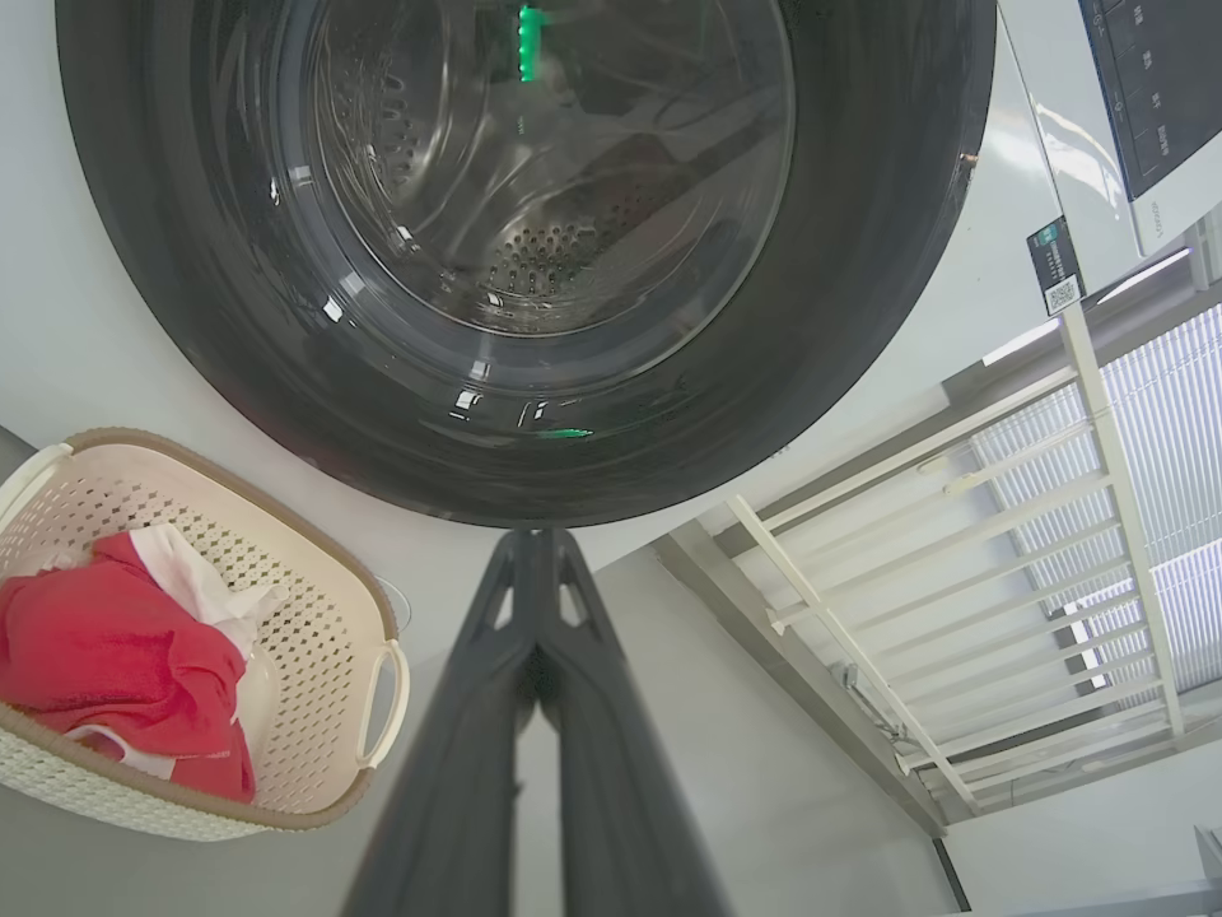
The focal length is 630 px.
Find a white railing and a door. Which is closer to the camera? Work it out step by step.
White railing: at (928, 511), depth ≈ 165.7 cm
Door: at (867, 256), depth ≈ 35.5 cm
Depths: 35.5 < 165.7
Answer: door
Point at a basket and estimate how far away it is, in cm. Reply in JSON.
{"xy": [332, 599], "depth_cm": 54.2}
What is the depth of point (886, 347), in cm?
41.9
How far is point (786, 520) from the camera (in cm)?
169.8
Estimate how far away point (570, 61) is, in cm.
36.9
